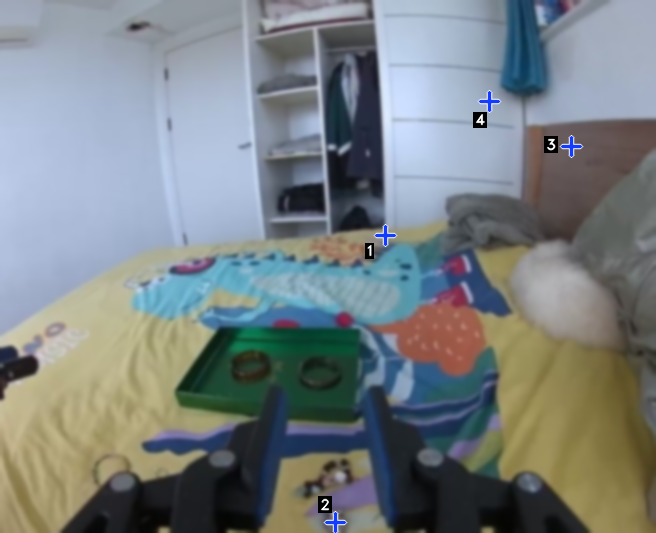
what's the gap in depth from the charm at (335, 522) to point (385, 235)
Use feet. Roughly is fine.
Point (385, 235) is 4 feet farther back.
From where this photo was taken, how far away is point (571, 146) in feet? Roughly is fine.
3 feet.
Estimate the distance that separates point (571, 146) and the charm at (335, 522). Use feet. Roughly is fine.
That's roughly 4 feet.
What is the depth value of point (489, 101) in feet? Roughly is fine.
Around 5 feet.
